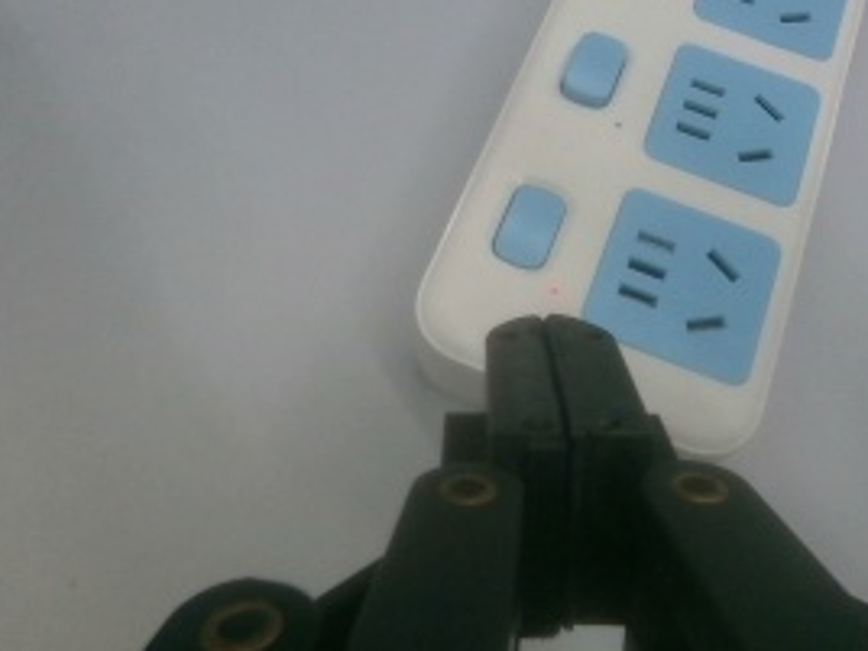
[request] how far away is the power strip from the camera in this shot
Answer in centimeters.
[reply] 15.1
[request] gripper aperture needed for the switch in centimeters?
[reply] 1.2
